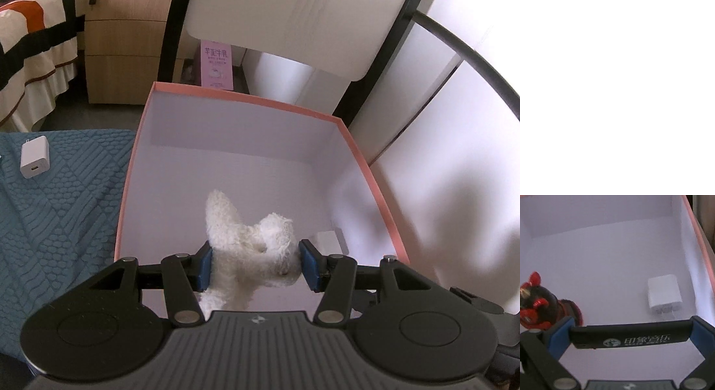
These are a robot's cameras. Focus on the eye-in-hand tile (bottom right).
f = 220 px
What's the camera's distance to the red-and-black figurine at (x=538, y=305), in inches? 9.3 in.
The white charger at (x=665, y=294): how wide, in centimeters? 4.3 cm.
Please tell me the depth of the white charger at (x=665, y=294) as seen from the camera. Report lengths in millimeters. 284 mm.
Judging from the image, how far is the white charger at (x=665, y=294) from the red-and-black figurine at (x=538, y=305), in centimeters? 15.8 cm.
